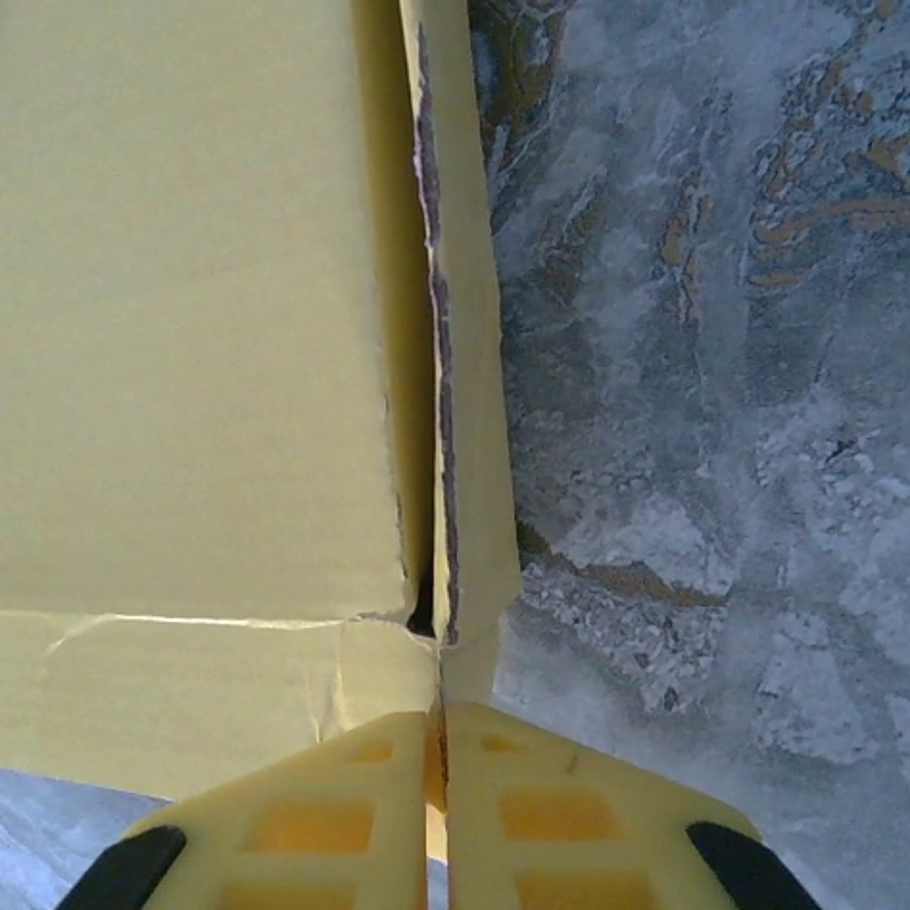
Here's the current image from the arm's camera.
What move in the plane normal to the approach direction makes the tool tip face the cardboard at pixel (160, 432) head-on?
left: 4.7 centimeters, then up: 2.2 centimeters
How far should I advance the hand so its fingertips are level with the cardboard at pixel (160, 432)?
roughly 4.8 centimeters
